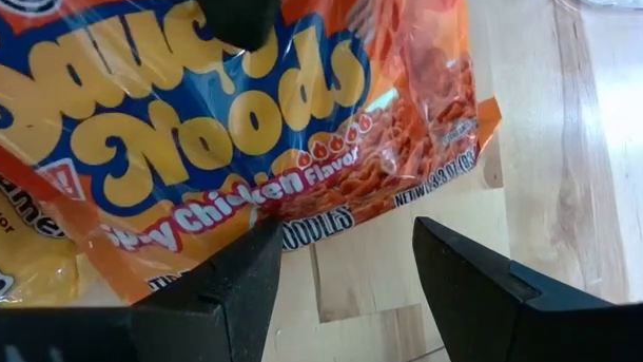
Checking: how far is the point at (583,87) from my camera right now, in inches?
roughly 6.0 inches
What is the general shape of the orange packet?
Roughly rectangular
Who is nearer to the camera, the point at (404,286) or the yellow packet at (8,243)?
the yellow packet at (8,243)
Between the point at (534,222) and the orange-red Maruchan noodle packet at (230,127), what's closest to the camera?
the orange-red Maruchan noodle packet at (230,127)
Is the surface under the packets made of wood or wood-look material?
Yes, the surface has a light wood grain.
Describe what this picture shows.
A black gripper is above a light wood surface with a shiny orange noodle packet in front of it and part of a yellow packet at the left edge.
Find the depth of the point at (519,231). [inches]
roughly 5.9 inches
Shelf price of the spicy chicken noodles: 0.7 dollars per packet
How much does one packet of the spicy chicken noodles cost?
One packet costs 0.7 dollars.
